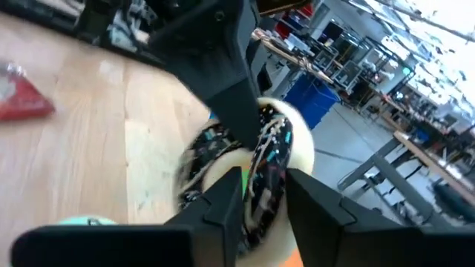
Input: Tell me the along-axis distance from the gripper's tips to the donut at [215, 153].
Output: 27 mm
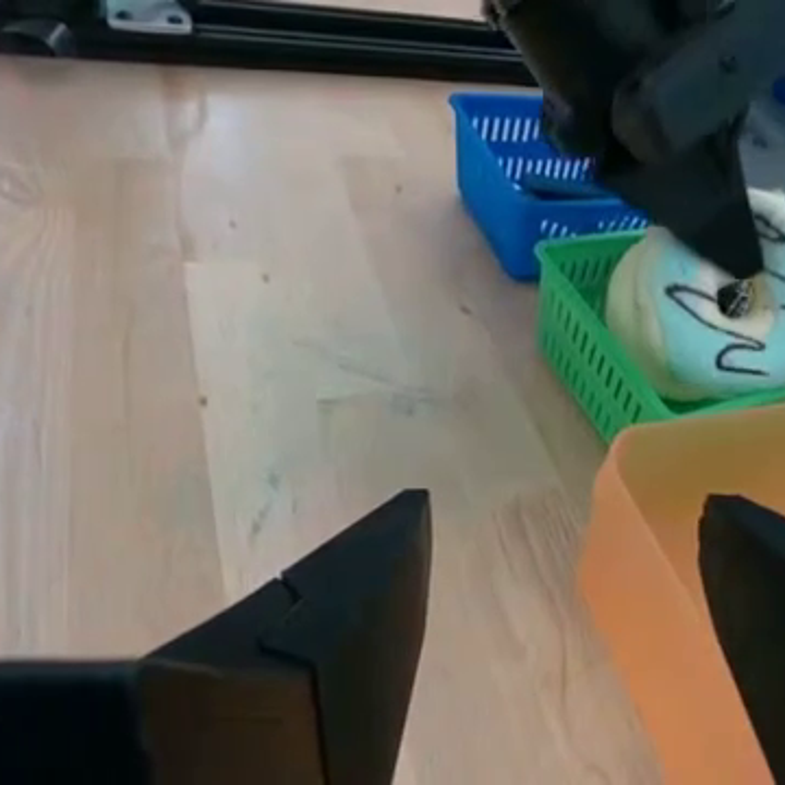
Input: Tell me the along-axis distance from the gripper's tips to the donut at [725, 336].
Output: 180 mm
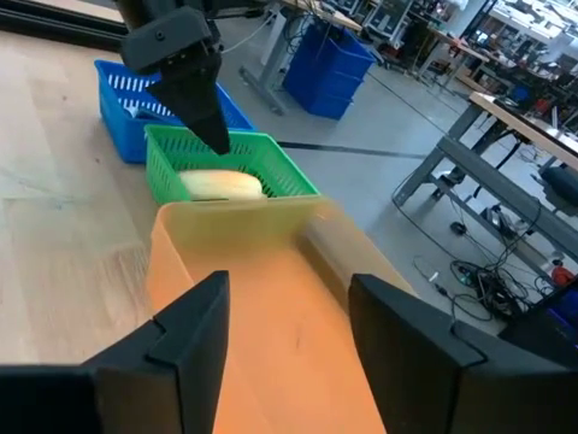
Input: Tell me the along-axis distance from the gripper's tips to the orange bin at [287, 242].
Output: 258 mm
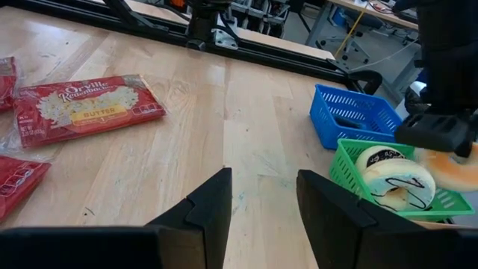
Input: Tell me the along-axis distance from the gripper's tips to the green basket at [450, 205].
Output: 170 mm
